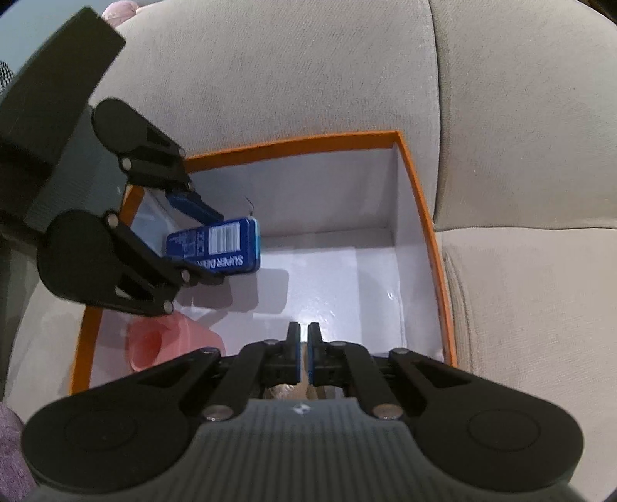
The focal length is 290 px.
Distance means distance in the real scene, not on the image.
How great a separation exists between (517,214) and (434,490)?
0.309 meters

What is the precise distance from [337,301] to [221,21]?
10.78 inches

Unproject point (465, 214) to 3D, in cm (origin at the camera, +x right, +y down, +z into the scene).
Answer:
(15.9, -4.9, 26.5)

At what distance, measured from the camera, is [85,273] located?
10.4 centimetres

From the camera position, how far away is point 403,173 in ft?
0.561

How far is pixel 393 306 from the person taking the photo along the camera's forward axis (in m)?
0.225

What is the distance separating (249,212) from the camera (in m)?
0.240

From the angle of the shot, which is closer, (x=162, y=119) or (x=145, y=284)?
(x=145, y=284)

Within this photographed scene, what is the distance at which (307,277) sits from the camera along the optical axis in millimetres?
250

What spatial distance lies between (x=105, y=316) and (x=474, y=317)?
0.964 feet

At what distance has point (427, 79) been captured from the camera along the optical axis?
193 mm

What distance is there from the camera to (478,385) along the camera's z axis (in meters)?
0.061

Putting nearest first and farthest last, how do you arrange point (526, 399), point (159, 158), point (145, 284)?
1. point (526, 399)
2. point (145, 284)
3. point (159, 158)

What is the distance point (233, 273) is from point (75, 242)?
115 mm

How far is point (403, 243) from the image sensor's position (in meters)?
0.203

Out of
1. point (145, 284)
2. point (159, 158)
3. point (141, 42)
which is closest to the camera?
point (145, 284)

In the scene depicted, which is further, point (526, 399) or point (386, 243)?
point (386, 243)

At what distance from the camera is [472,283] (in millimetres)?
237

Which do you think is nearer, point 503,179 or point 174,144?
point 174,144

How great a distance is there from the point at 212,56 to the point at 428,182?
23.6 cm

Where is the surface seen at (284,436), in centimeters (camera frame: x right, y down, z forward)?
(-0.5, 3.4, 4.8)

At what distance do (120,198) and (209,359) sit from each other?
11.1 cm

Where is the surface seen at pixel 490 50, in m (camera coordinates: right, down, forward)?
(0.156, -0.184, 0.162)
